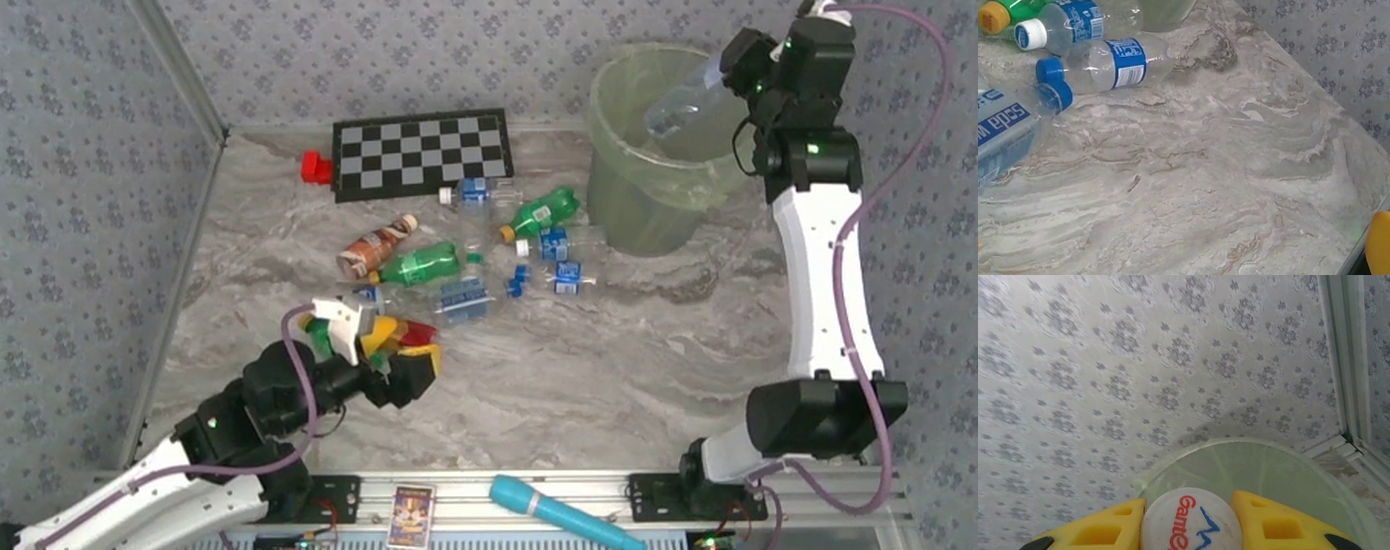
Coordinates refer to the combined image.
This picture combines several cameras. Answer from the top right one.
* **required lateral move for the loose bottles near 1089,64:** left
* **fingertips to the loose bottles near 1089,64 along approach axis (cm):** 30.5
